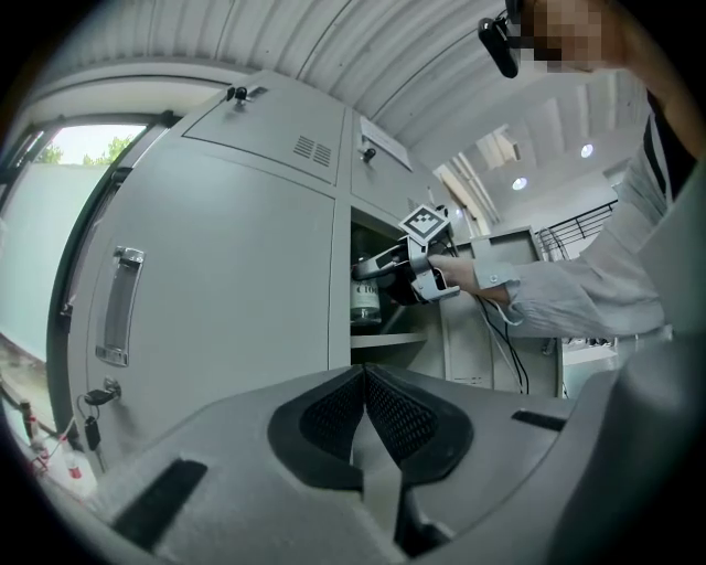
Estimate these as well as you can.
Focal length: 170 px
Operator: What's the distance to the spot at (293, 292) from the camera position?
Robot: 17.7 centimetres
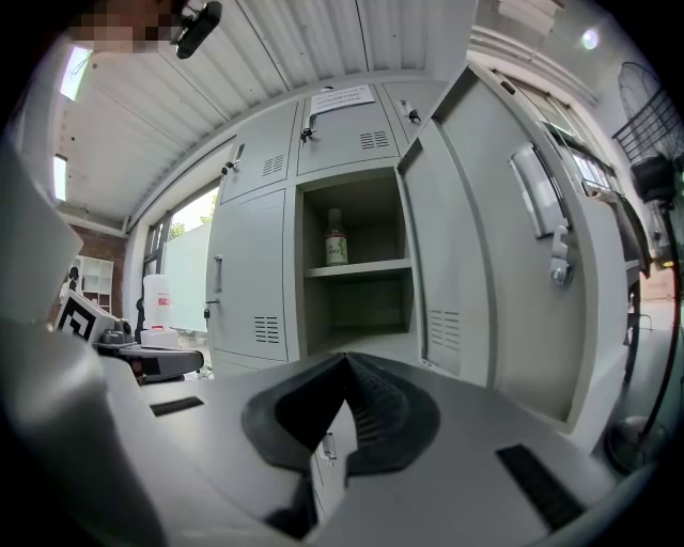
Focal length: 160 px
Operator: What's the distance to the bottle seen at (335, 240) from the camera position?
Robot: 45.6 centimetres
